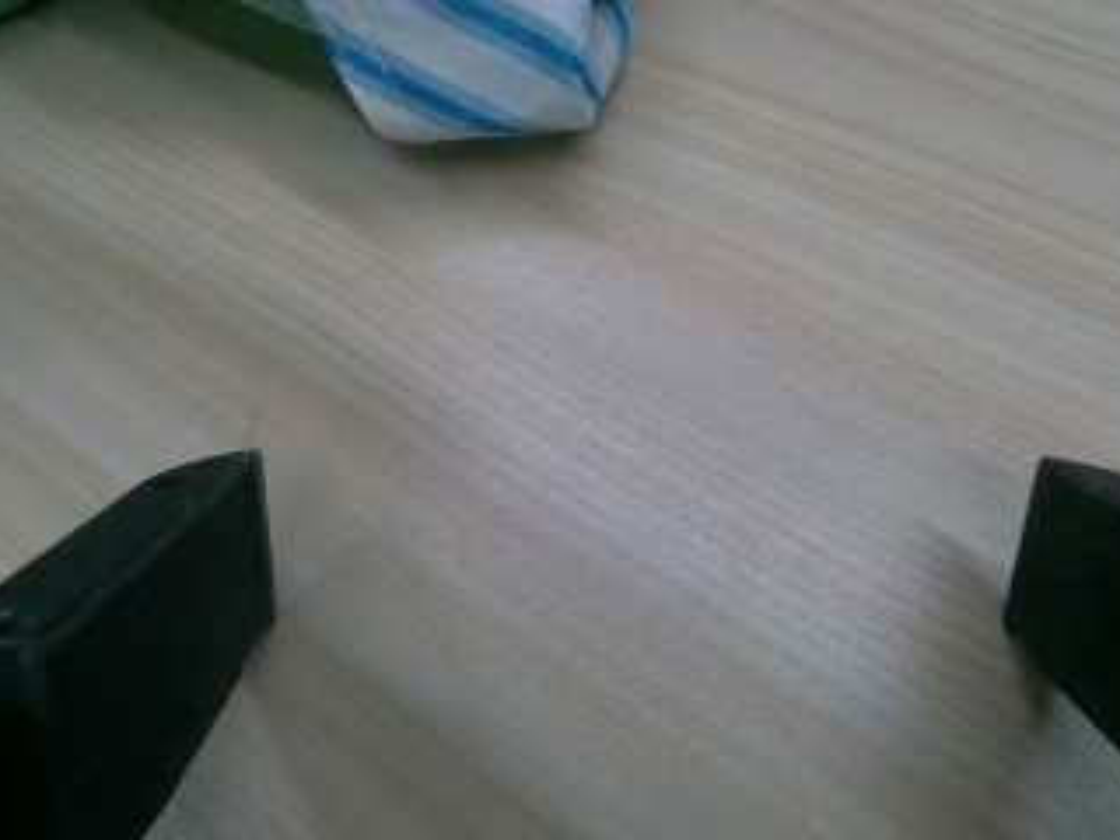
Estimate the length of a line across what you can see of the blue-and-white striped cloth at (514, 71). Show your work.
Real size ~ 4.4 cm
Endpoints: (341, 71), (614, 71)
Apparent size = 614 - 341 = 273 px
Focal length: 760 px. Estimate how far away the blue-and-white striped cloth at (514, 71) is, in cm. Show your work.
Depth = focal length * real size / apparent size = 760 * 4.4 / 273 = 12.2 cm
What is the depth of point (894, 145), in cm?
13.4
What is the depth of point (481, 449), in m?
0.108
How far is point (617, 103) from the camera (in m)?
0.140
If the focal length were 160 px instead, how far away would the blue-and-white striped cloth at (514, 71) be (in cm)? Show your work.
Depth = focal length * real size / apparent size = 160 * 4.4 / 273 = 2.6 cm
